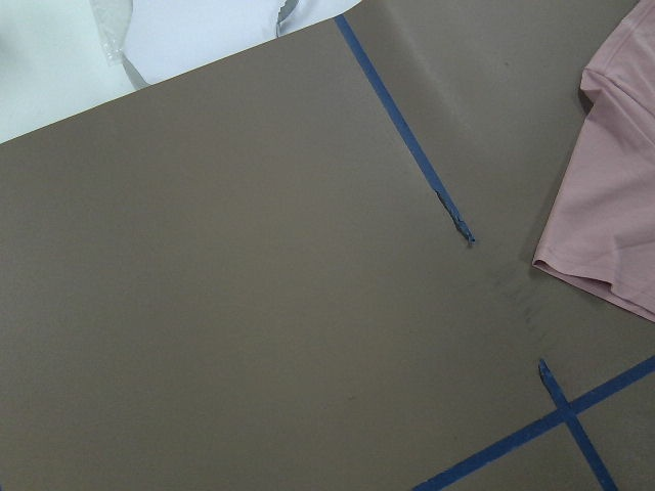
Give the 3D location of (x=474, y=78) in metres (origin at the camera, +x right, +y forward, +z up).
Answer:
(0.136, 0.443, 0.158)

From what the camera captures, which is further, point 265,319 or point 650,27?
point 650,27

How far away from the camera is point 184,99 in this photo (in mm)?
431

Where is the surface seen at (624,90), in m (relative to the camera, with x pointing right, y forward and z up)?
(0.277, 0.442, 0.147)

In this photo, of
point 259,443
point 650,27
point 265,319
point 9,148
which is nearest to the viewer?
point 259,443

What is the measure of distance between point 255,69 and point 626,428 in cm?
43.0

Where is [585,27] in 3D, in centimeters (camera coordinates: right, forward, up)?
(25.1, 46.1, 21.5)

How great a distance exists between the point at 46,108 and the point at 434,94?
42.4 cm

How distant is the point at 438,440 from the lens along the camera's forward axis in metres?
0.356

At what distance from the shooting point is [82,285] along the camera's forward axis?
38.4 cm

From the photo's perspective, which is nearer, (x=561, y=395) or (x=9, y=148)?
(x=561, y=395)

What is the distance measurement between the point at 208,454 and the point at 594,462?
0.287 meters

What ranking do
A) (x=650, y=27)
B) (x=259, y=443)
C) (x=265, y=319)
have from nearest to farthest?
(x=259, y=443) < (x=265, y=319) < (x=650, y=27)

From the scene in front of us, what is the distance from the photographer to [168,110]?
428mm

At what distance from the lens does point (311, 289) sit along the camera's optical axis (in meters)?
0.386

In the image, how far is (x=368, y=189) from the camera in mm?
410

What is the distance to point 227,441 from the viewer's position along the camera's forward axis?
0.354 meters

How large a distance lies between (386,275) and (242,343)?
0.127 meters

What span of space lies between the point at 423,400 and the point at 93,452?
249mm

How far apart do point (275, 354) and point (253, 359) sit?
0.058 ft

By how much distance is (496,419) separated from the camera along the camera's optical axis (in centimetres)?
36.1

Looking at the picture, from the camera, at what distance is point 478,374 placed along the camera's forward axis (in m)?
0.370
